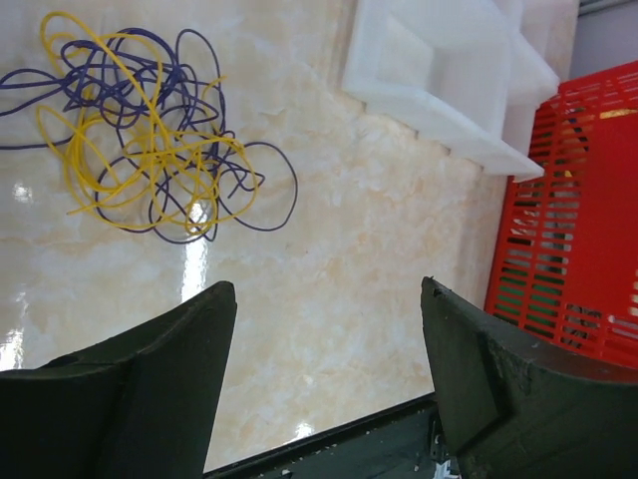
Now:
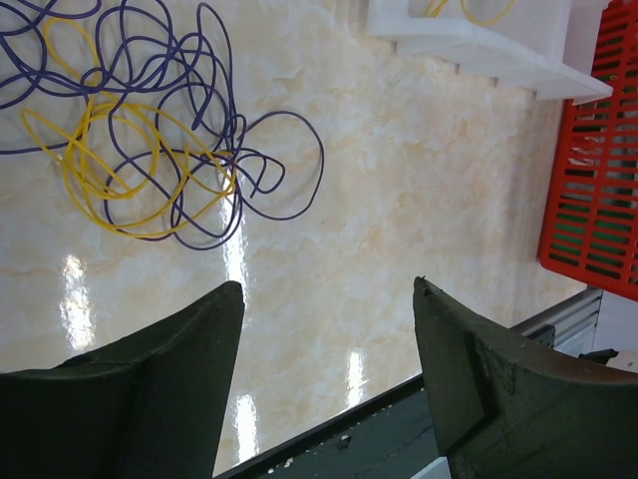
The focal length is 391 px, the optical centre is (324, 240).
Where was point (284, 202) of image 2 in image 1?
[255, 220]
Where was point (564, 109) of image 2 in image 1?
[507, 186]
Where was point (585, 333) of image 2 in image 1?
hidden
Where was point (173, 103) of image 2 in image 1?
[170, 115]
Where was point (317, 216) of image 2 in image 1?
[283, 239]
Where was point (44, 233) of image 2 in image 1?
[29, 205]
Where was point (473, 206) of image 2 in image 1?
[425, 257]
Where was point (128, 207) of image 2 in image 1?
[114, 199]
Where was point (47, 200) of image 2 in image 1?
[39, 176]
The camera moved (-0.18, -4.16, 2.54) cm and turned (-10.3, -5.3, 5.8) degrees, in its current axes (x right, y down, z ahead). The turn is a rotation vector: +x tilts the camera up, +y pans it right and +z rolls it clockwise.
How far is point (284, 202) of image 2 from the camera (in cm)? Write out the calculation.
Same point in image 1: (255, 220)
Lens distortion: small
Without the rotation = (255, 220) rotated by (10.3, 5.3, -5.8) degrees = (285, 154)
Disparity in y = 154 - 202 = -48 px
Pixels from centre = 154 - 240 = -86 px
Depth = (focal length * move down - pixels from centre * move ahead) / disparity = (391 * (-4.16) - (-86) * 2.54) / (-48) = (-1626.56 - (-218.44)) / (-48) = -1408.12 / (-48) = 29.3 cm
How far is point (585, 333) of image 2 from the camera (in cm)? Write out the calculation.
Same point in image 1: hidden, so can't triangulate
Estimated depth ≈ 76.9 cm
